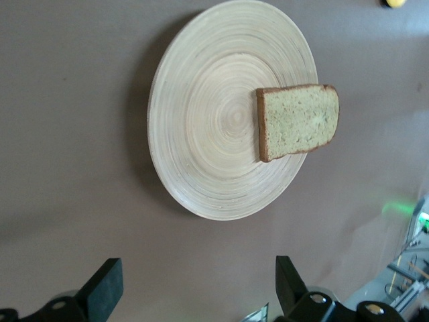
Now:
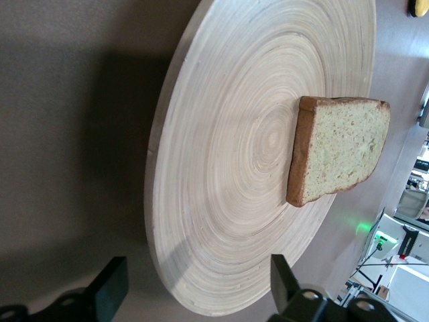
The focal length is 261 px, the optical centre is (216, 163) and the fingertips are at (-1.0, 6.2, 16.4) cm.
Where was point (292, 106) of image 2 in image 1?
[249, 95]
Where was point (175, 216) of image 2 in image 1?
[166, 151]
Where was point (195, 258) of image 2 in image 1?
[183, 179]
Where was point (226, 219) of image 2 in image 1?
[207, 164]
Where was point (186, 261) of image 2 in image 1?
[176, 178]
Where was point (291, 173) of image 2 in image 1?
[259, 140]
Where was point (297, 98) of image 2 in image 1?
[252, 89]
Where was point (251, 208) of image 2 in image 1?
[228, 161]
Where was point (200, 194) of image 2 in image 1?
[184, 145]
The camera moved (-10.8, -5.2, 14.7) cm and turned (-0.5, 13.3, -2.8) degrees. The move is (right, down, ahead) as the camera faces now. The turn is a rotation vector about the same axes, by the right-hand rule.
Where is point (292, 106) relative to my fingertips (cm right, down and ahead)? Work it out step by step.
Match in image 1: (249, 95)
Lens distortion: small
Without the rotation = (249, 95) rotated by (0.5, -13.3, 2.8) degrees = (192, 93)
Shift in x = 192 - 292 = -100 px
Pixels from centre = 192 - 216 = -24 px
Depth = (focal length · move right - pixels from centre · move ahead) / shift = (261 · (-10.8) - (-24) · 14.7) / (-100) = (-2818.8 - (-352.8)) / (-100) = -2466 / (-100) = 24.7 cm
Right of the camera = (x - centre x) · depth / focal length = (292 - 216) · 24.7 / 261 = 7.2 cm
Down from the camera = (y - centre y) · depth / focal length = (106 - 163) · 24.7 / 261 = -5.4 cm
From the fingertips = (right, down, depth) - fingertips = (7.2, -5.4, 24.7) - (-1.0, 6.2, 16.4) = (8.2, -11.6, 8.3) cm
Between the fingers? no
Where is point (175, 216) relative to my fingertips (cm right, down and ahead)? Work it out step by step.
Match in image 1: (166, 151)
Lens distortion: small
Without the rotation = (166, 151) rotated by (0.5, -13.3, 2.8) degrees = (100, 144)
Shift in x = 100 - 175 = -75 px
Pixels from centre = 100 - 216 = -116 px
Depth = (focal length · move right - pixels from centre · move ahead) / shift = (261 · (-10.8) - (-116) · 14.7) / (-75) = (-2818.8 - (-1705.2)) / (-75) = -1113.6 / (-75) = 14.8 cm
Right of the camera = (x - centre x) · depth / focal length = (175 - 216) · 14.8 / 261 = -2.3 cm
Down from the camera = (y - centre y) · depth / focal length = (216 - 163) · 14.8 / 261 = 3.0 cm
From the fingertips = (right, down, depth) - fingertips = (-2.3, 3.0, 14.8) - (-1.0, 6.2, 16.4) = (-1.3, -3.2, -1.6) cm
Between the fingers? no
